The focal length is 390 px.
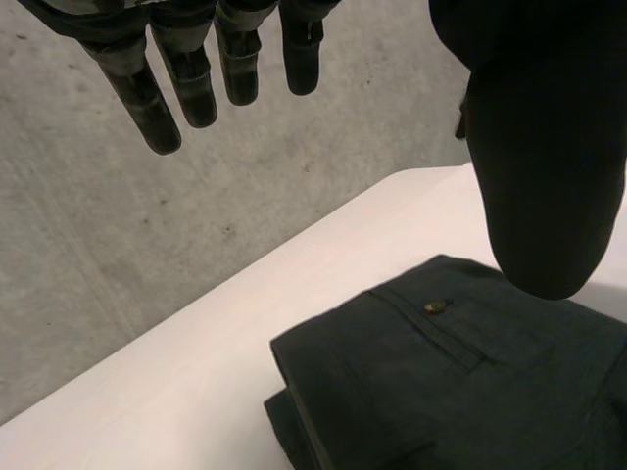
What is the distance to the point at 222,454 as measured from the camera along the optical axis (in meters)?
0.316

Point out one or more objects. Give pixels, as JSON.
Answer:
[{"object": "trousers", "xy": [421, 383]}]

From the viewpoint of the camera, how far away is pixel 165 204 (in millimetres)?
602

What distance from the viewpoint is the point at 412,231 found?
0.567 meters

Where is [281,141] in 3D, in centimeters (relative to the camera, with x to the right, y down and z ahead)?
(-6.1, -18.1, 71.8)

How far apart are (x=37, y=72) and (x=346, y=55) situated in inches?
21.35

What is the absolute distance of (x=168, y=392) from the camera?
1.406 feet

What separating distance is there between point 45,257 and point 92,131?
0.184m

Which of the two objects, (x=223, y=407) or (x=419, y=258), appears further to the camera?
(x=419, y=258)

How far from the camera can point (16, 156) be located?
486 millimetres

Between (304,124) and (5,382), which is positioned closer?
(5,382)

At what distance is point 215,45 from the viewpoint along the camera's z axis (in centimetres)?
62.4

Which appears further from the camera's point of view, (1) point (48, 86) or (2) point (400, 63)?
(2) point (400, 63)

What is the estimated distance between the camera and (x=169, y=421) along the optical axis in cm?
38.0

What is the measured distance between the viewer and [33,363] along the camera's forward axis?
51.7 cm

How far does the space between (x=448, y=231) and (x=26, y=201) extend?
1.839 feet

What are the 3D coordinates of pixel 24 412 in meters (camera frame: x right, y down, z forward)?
(-0.387, 0.234, 0.510)

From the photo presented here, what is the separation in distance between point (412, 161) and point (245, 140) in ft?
1.489
